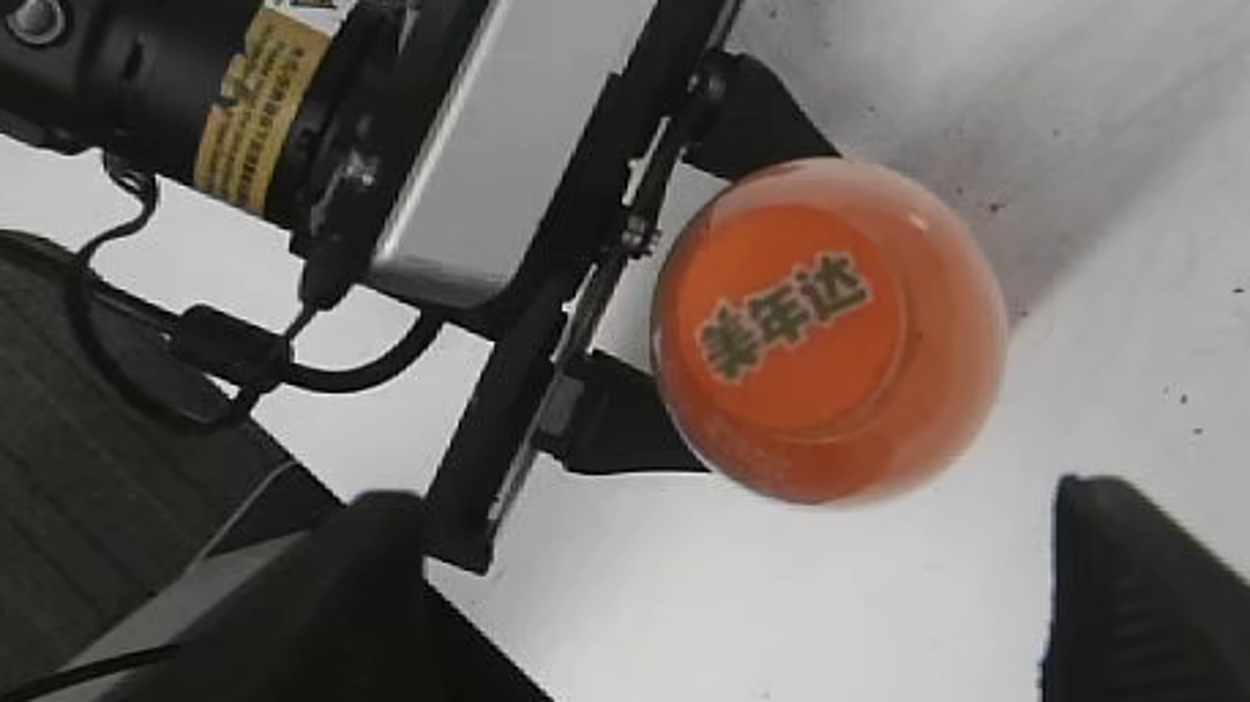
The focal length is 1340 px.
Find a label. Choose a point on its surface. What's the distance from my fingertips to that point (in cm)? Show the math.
Where the fingertips would meet: pixel (741, 591), depth ≈ 12.1 cm
Label: pixel (266, 86), depth ≈ 27.0 cm
Forward = object depth − fingertip depth = 27.0 − 12.1 = 14.9 cm
Right of the fingertips ≈ -9.7 cm
Down from the fingertips ≈ -7.1 cm
Straight-line distance = √(forward² + right² + down²) = √(14.9² + (-9.7)² + (-7.1)²) = 19.1 cm
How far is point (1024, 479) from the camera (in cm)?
39.7
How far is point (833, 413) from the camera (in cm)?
16.4
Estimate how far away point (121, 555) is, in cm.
121.2
